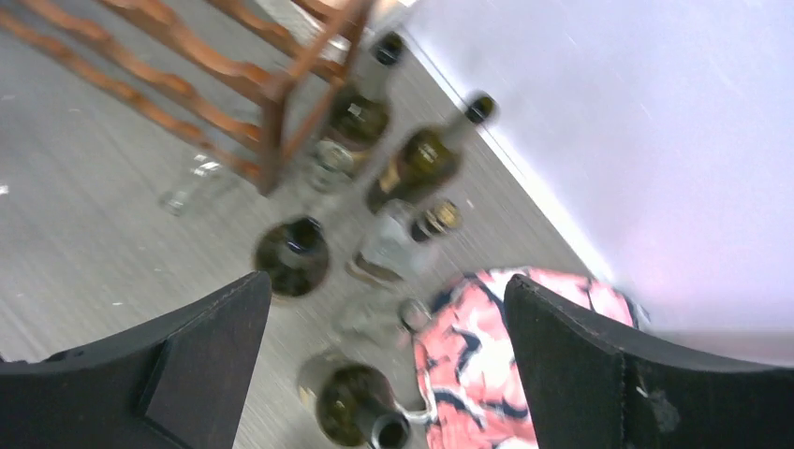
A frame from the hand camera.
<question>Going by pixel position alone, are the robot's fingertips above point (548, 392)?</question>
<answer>Yes</answer>
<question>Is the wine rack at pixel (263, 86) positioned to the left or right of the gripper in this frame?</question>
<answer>Left</answer>
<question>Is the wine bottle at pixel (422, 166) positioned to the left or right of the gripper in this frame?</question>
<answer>Right</answer>
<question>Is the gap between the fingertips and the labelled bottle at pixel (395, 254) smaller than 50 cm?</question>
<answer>Yes</answer>
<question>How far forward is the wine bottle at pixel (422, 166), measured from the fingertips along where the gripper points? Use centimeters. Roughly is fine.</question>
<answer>Approximately 26 cm</answer>
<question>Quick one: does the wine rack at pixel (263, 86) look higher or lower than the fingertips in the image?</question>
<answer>Higher</answer>
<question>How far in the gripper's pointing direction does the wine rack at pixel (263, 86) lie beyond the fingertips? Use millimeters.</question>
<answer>Approximately 222 mm</answer>
